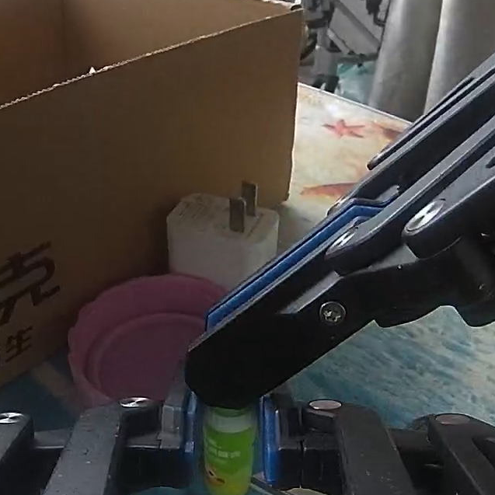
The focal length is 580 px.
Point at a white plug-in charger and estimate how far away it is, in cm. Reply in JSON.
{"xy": [221, 239], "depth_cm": 23.8}
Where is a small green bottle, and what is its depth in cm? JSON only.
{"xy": [226, 429], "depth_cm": 12.2}
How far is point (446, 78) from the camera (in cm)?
113.2
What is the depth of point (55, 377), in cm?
23.1
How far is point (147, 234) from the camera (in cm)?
25.2
